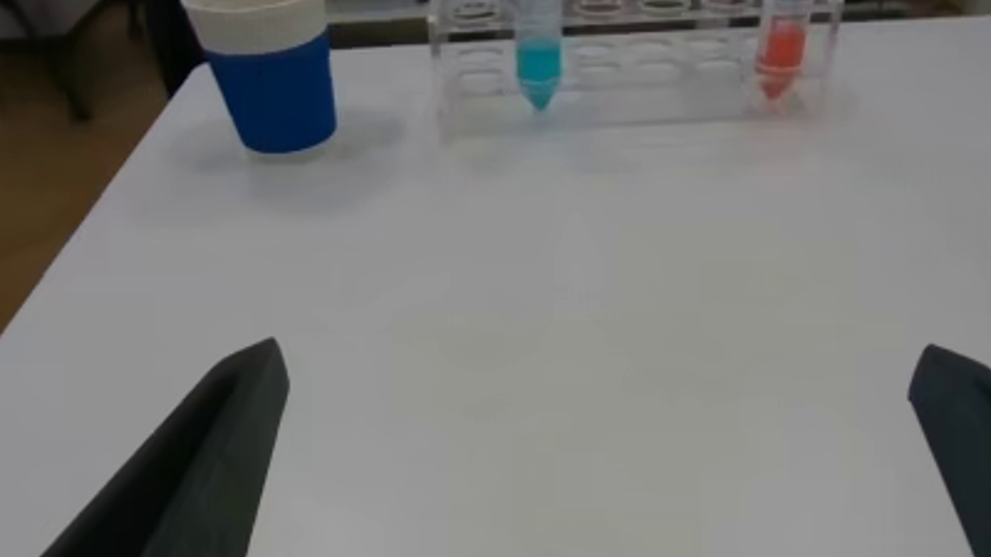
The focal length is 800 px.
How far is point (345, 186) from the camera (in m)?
0.458
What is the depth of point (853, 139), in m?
0.481
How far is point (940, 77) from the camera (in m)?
0.540
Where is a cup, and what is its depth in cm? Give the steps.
Position in the image: (256, 68)
Endpoints: (212, 66), (328, 55)
Size in pixels = √((328 - 212)² + (66 - 55)²) = 117 px
Actual size ≈ 6.3 cm
Distance = focal length · actual size / size in pixels = 800 · 6.3 / 117 = 43.1 cm
